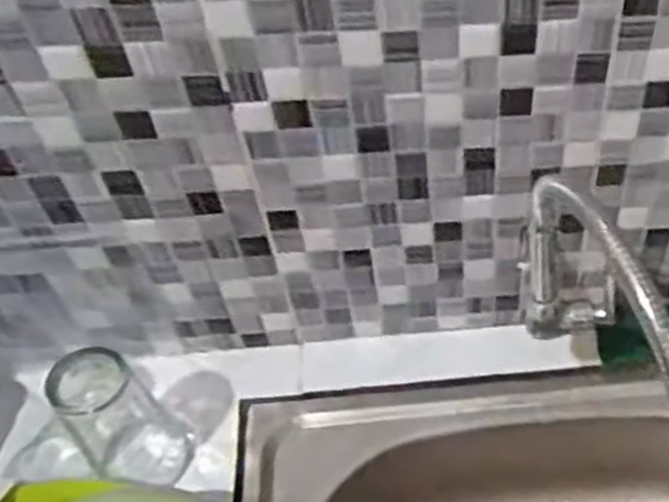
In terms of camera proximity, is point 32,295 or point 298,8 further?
point 32,295

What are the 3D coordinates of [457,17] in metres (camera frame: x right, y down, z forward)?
(0.076, -0.141, 0.519)

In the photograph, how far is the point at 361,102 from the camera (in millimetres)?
570

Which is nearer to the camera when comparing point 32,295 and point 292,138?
point 292,138

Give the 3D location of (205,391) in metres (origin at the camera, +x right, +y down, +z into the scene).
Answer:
(-0.106, 0.121, 0.753)

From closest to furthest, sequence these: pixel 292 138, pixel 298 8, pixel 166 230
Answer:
pixel 298 8
pixel 292 138
pixel 166 230

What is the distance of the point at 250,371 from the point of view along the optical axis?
76.3cm

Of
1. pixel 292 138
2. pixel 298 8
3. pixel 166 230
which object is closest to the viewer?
pixel 298 8

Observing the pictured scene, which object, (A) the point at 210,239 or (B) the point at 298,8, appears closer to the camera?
(B) the point at 298,8

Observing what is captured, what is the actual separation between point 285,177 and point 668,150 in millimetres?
277

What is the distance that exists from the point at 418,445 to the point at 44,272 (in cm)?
32.1

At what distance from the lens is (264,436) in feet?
2.375

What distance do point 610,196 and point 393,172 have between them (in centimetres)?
16.8

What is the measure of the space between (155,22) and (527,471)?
20.23 inches

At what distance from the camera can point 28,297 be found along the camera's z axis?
0.728m

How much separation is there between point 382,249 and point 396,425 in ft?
0.517

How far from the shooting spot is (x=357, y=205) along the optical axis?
0.642 meters

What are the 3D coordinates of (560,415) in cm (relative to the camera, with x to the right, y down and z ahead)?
(19.7, 14.4, 71.1)

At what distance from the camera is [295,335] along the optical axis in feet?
2.522

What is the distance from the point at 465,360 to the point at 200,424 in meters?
0.229

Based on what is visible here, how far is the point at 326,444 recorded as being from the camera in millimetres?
718

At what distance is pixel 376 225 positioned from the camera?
65.8 centimetres

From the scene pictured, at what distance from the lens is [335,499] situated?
2.290 ft
